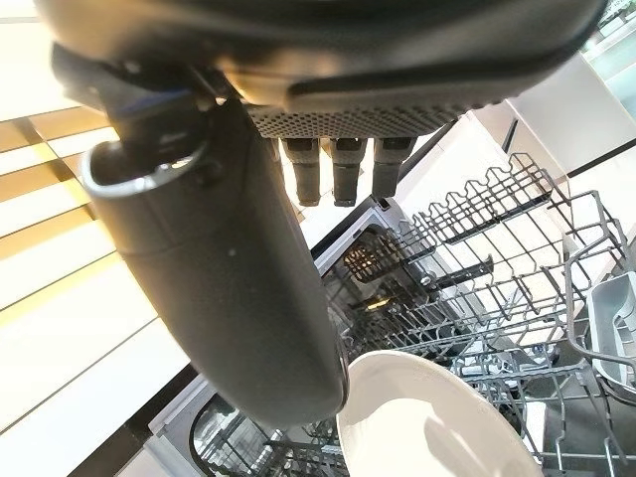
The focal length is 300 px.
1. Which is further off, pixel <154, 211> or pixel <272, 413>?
pixel <272, 413>
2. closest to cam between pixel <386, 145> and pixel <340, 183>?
pixel <386, 145>
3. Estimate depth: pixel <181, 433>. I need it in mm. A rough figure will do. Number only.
325
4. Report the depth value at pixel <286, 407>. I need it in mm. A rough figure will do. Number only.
80
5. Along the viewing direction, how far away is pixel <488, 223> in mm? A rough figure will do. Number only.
492
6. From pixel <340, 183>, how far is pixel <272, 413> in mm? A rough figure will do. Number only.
136
